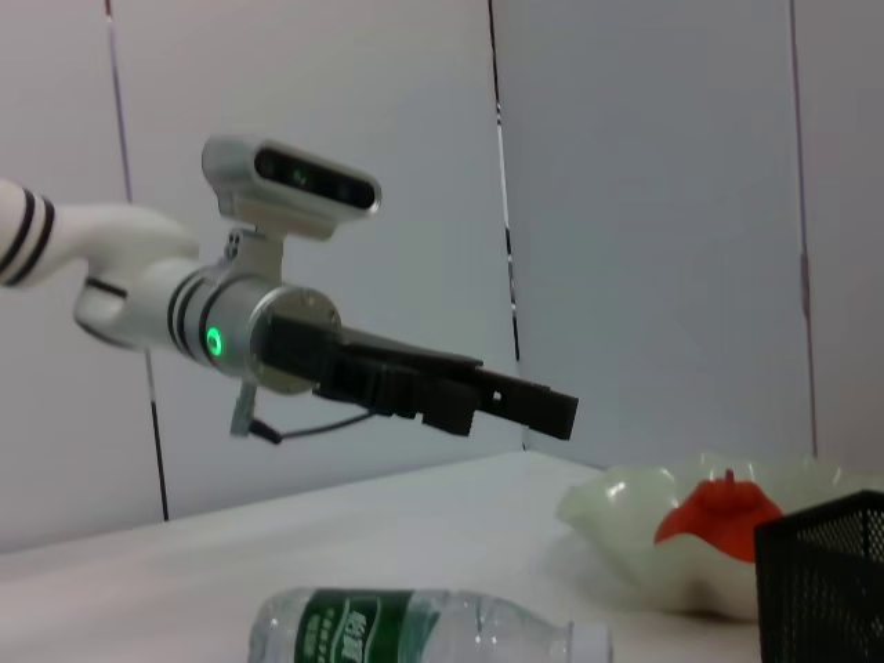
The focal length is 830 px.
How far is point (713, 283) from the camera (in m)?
0.699
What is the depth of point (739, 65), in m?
0.650
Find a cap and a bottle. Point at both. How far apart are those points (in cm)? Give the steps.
Cap: pixel (590, 638), depth ≈ 38.9 cm
Bottle: pixel (305, 625), depth ≈ 41.0 cm
Gap across the image ≈ 13.5 cm
Depth gap = 41.0 - 38.9 = 2.1 cm
Straight-line distance = √(gap across the image² + depth gap²) = √(13.5² + 2.1²) = 13.7 cm
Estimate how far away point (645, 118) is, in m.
0.748
